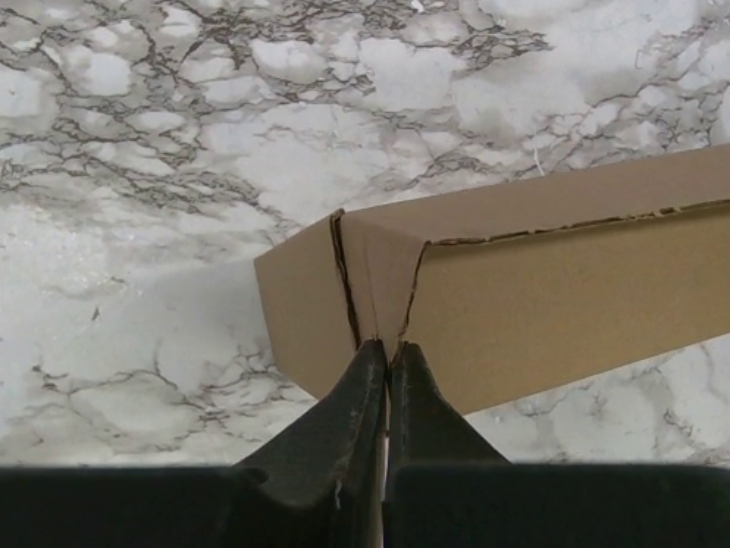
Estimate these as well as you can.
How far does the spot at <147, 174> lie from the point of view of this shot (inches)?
Approx. 12.9in

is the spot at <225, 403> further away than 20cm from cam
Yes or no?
Yes

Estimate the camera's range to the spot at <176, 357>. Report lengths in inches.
Approx. 13.1in

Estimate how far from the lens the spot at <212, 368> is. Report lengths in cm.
Approx. 33.8cm

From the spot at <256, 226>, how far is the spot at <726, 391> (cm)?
Approx. 34.9cm

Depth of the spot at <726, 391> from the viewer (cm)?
Approx. 43.6cm

